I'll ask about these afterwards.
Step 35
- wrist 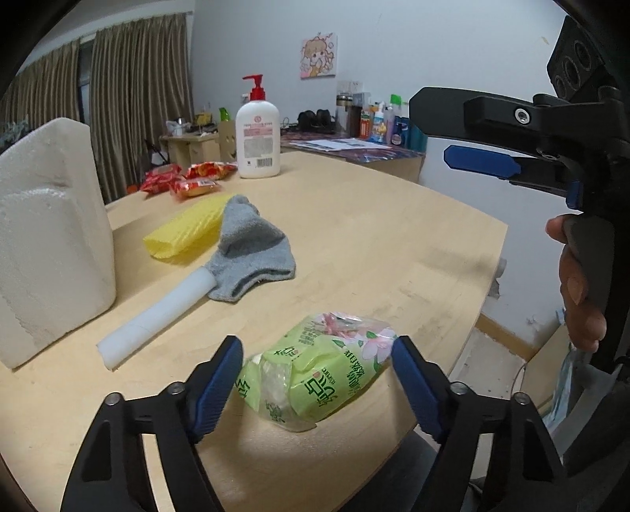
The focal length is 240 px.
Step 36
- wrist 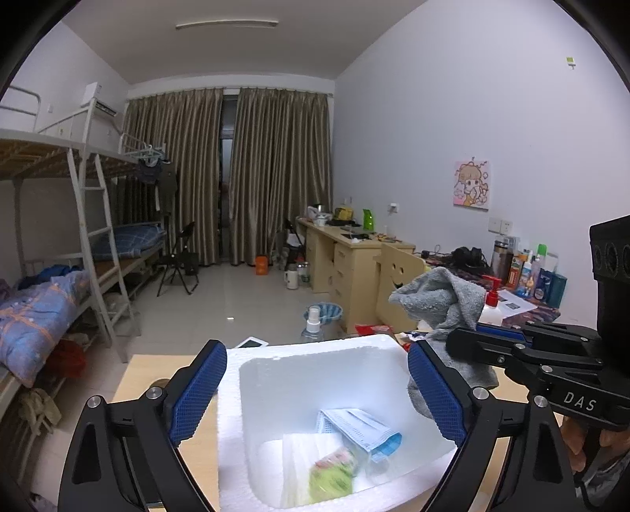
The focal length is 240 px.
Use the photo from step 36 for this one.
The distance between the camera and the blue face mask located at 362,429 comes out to 215 mm.
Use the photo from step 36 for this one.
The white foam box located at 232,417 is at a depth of 137 mm.
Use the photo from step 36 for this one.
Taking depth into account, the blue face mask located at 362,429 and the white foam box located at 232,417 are 147 mm apart.
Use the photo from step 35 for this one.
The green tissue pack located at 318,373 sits 92 mm from the camera.
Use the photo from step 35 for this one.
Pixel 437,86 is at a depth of 713 mm.
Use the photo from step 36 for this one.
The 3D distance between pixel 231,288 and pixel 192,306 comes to 587 mm.
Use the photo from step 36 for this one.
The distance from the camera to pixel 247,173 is 3138 mm.
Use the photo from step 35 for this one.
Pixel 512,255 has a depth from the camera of 814 mm.
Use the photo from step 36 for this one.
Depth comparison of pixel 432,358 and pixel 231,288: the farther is pixel 231,288.
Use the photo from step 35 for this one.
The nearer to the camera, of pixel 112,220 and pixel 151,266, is pixel 151,266.
